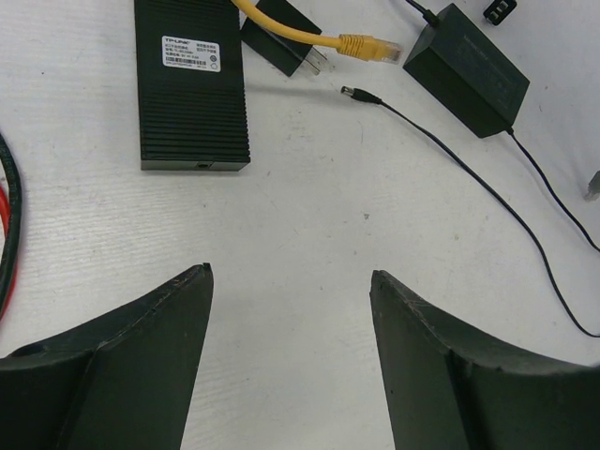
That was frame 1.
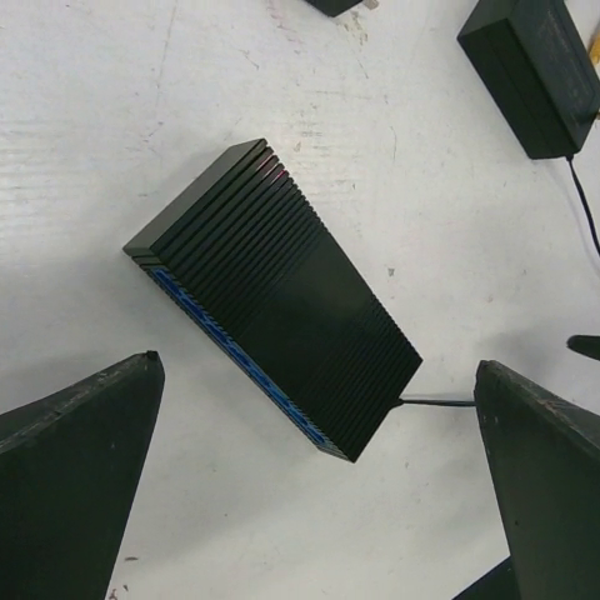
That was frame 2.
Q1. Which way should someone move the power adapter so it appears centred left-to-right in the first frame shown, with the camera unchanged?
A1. left

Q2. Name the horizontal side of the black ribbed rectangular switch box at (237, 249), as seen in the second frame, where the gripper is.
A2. right

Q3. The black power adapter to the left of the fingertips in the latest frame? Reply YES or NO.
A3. NO

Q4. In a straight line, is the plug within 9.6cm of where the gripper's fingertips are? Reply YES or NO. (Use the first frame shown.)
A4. NO

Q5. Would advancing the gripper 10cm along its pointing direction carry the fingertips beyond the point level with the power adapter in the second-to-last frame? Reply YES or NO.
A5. NO

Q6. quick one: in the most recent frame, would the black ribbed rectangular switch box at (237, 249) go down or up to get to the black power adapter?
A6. up

